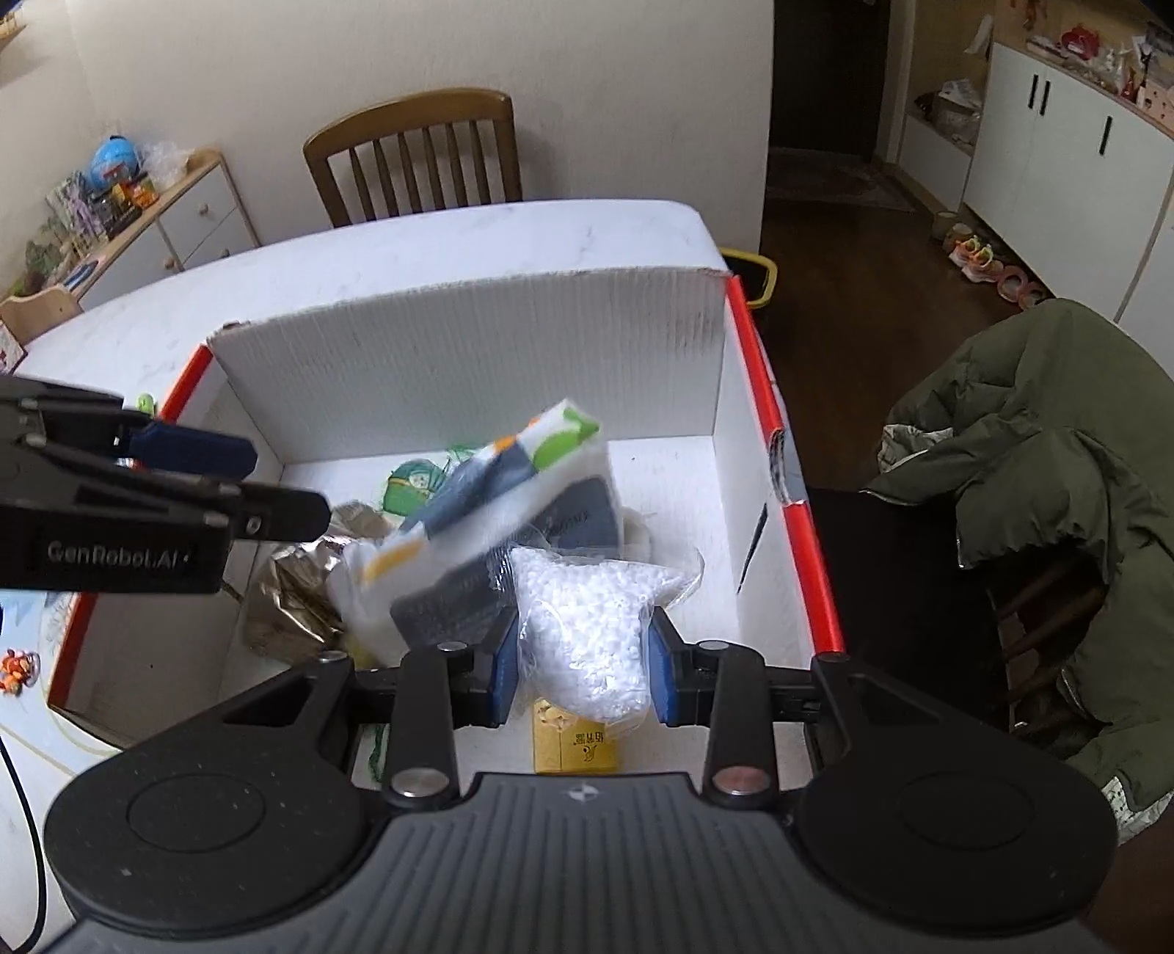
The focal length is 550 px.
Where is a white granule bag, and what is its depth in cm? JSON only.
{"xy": [585, 614], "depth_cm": 14.0}
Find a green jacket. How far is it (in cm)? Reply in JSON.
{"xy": [1045, 422], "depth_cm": 39.1}
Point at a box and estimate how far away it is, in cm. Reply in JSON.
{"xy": [376, 346], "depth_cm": 25.6}
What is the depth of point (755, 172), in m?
1.082
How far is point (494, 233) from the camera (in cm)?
47.6
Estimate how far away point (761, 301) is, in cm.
118.2
